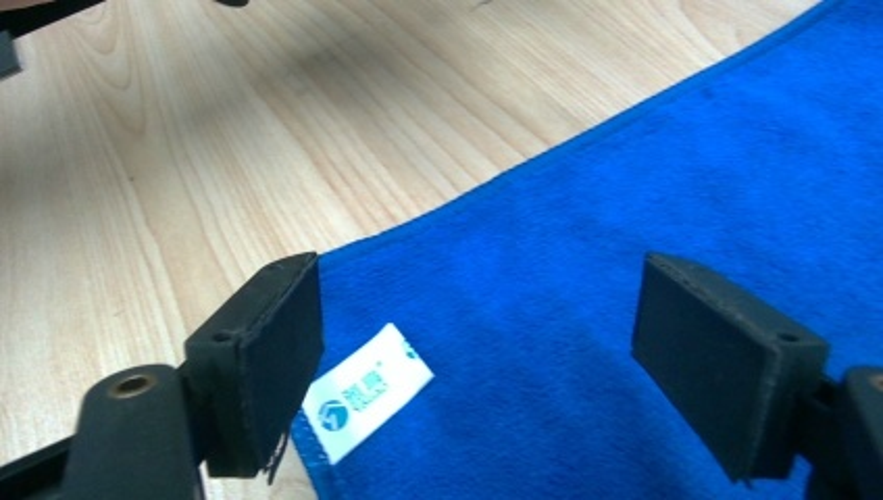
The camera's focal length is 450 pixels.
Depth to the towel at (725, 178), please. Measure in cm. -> 15.2
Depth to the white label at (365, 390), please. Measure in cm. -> 13.1
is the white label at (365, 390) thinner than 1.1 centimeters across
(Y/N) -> N
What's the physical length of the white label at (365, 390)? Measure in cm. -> 3.4
